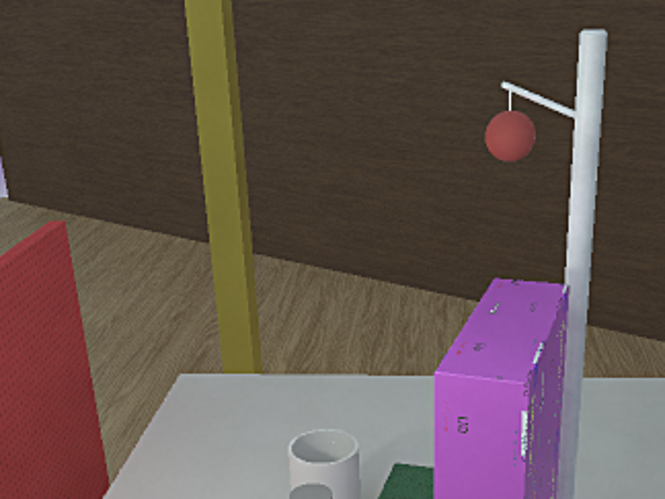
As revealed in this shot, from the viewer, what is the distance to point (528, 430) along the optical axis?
1.659ft

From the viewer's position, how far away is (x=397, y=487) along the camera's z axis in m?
0.885

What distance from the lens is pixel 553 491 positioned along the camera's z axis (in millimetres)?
661

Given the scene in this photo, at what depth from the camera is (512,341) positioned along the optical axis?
54.5 cm

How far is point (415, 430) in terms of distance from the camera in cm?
105.6

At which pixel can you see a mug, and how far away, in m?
(331, 473), 0.835 m

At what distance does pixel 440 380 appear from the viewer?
510 millimetres

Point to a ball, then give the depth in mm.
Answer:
[510, 136], 715 mm

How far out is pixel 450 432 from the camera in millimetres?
518

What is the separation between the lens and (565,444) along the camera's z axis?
727 mm
